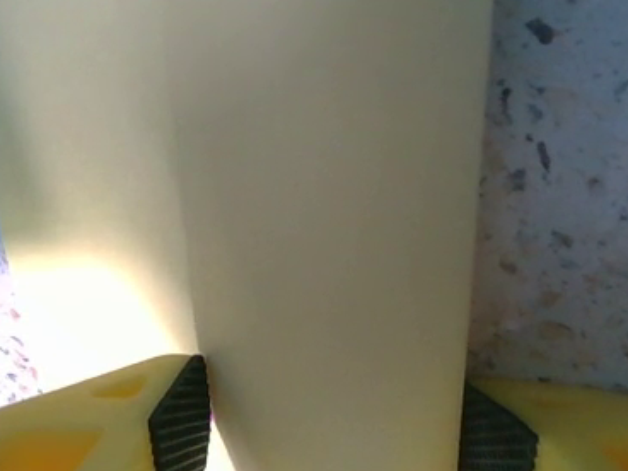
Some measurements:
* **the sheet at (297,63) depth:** 0.073 m
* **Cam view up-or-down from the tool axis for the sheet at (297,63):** up
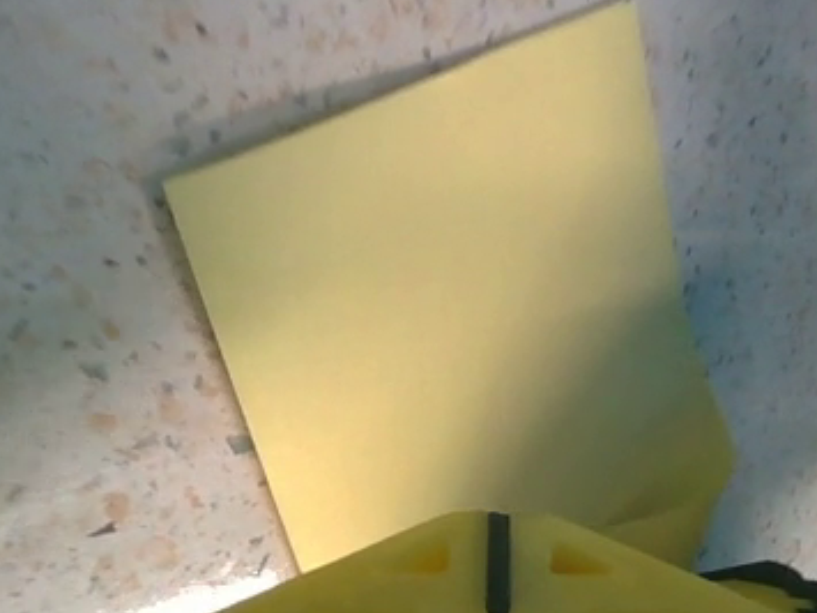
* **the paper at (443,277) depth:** 0.145 m
